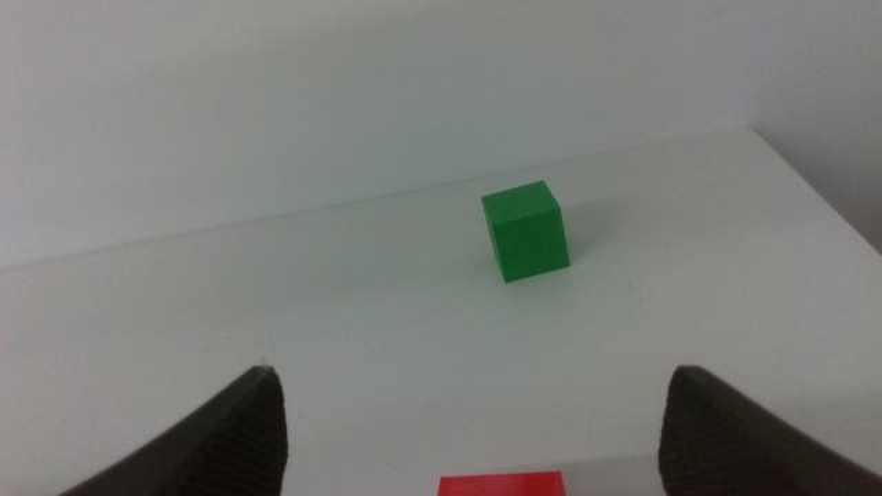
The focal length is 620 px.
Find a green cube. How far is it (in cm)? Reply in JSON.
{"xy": [521, 208], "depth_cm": 43.7}
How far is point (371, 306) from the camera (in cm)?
47.4
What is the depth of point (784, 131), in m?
0.59
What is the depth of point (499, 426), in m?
0.34
